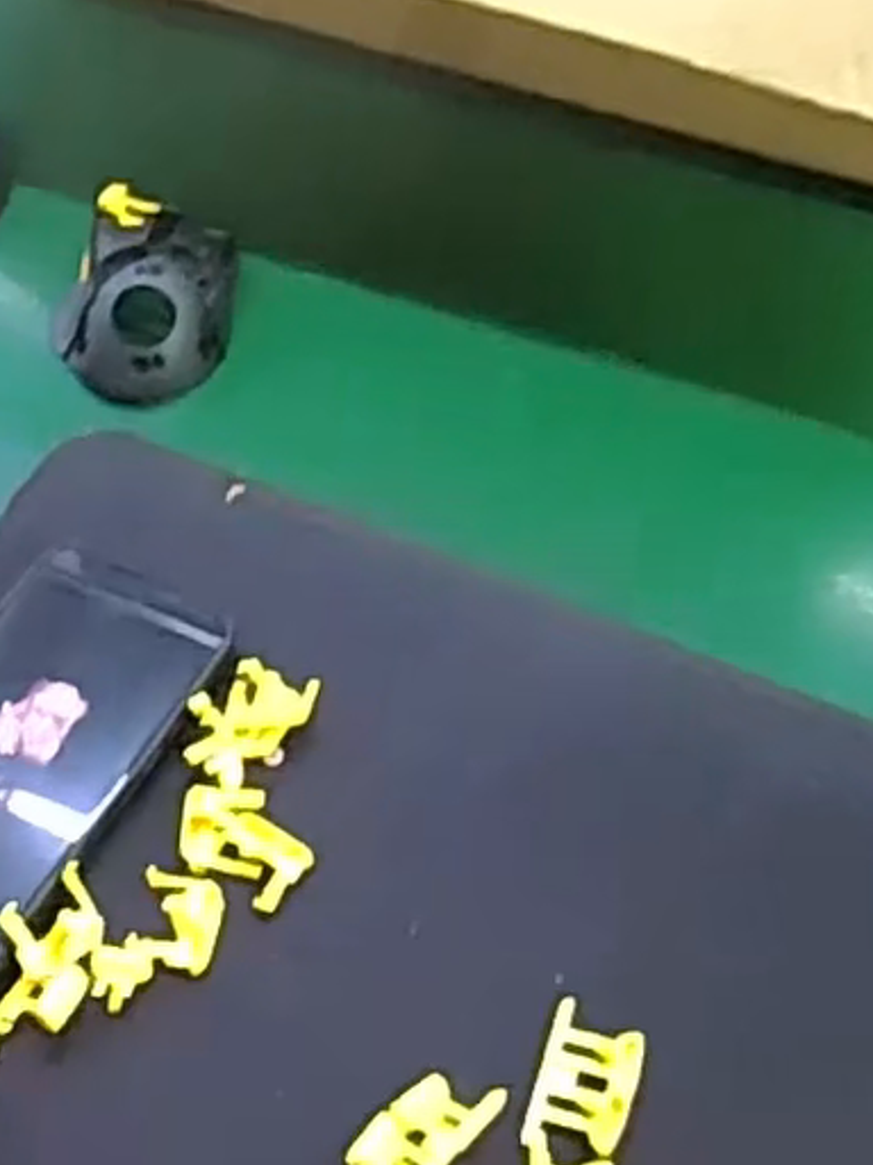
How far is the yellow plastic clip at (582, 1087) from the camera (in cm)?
41.1
